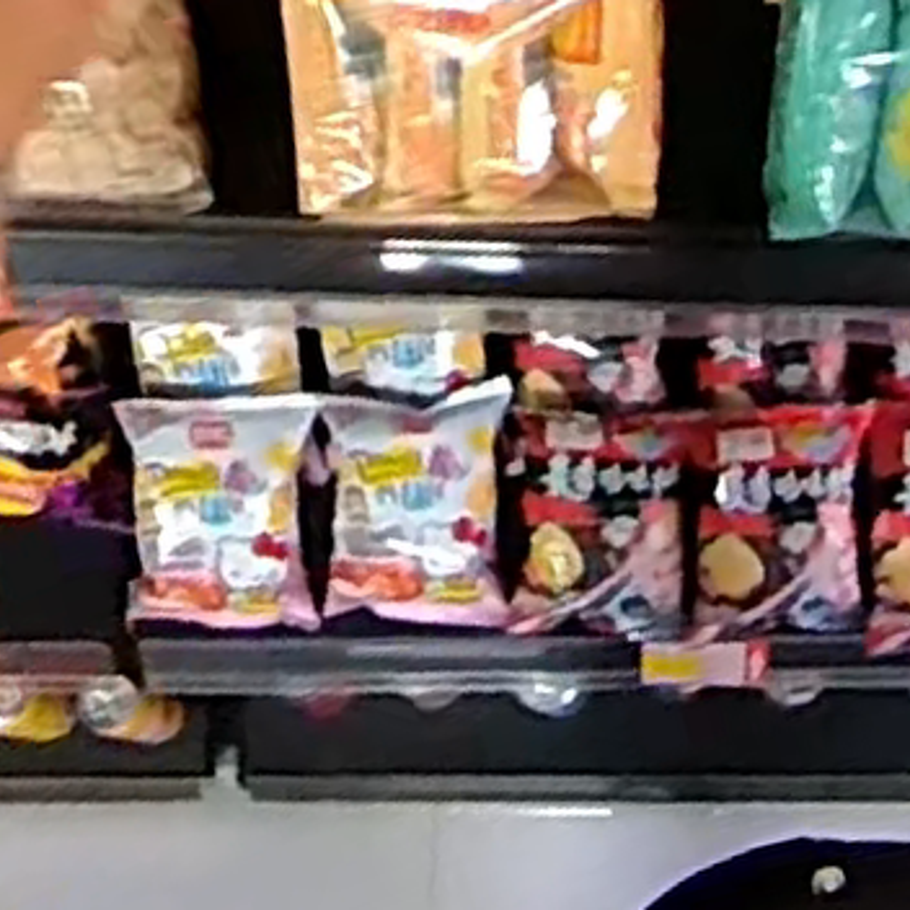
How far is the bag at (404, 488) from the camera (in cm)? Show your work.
Edges: (488, 379), (487, 628)
Physical size ≈ 18.0 cm
Size in the image = √((488 - 487)² + (628 - 379)²) = 249 px
Focal length ≈ 1620 px
Depth = focal length × physical size / size in the image = 1620 × 18.0 / 249 = 117.1 cm
